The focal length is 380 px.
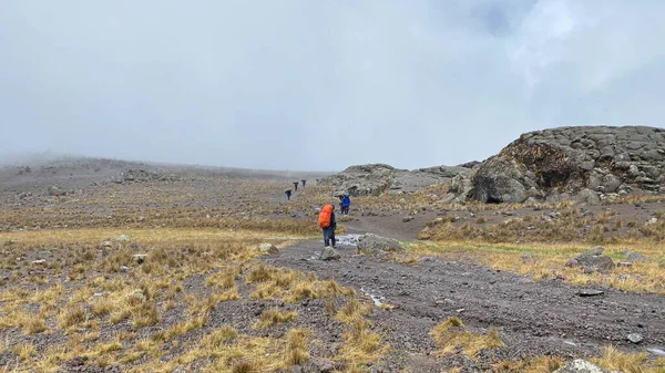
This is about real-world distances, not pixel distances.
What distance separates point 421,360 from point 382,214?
98.8 ft

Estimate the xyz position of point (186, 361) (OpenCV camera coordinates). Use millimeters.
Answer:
(-2563, 3080, 6633)

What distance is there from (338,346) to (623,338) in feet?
16.5

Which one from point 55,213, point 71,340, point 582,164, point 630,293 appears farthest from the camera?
point 55,213

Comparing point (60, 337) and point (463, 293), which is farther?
point (463, 293)

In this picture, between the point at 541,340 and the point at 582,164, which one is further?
the point at 582,164

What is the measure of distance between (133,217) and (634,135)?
168ft

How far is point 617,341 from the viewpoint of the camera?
21.5 ft

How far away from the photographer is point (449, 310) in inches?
340

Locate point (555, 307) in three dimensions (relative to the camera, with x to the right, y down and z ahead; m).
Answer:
(5.07, 2.75, 8.57)

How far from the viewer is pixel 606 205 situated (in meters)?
27.1

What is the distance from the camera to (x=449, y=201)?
136 ft

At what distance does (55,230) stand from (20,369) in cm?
3277

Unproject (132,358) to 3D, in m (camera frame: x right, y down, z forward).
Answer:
(-3.70, 3.17, 6.97)

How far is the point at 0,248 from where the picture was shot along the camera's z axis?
71.8ft

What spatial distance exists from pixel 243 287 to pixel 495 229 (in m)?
18.4

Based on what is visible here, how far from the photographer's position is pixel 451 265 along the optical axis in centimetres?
1437

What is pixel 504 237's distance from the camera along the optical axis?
925 inches

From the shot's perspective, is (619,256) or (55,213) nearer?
(619,256)

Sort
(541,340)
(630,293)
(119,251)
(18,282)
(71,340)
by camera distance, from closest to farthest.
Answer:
(541,340) → (71,340) → (630,293) → (18,282) → (119,251)

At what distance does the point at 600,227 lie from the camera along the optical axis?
21516mm

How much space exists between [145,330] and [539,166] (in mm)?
37962

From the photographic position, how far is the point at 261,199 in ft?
200
